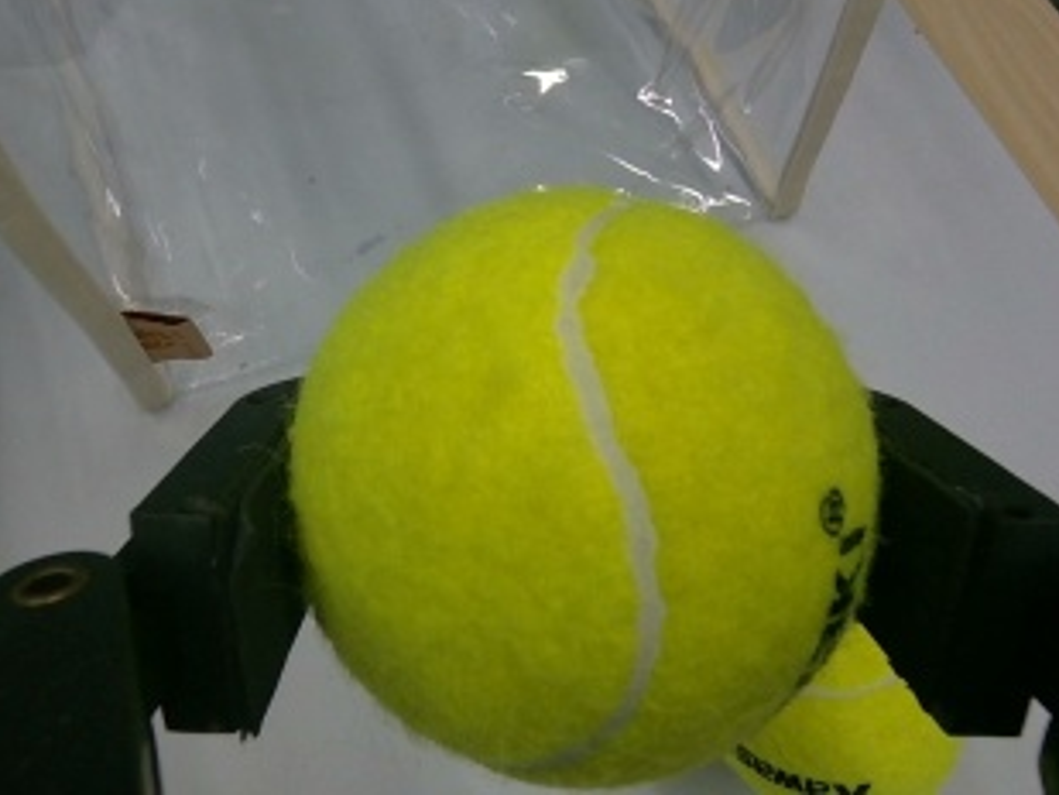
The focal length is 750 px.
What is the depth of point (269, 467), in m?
0.077
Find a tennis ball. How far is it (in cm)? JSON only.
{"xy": [587, 447], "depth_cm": 6.2}
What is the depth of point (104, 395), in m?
0.251
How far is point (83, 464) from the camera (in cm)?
24.3
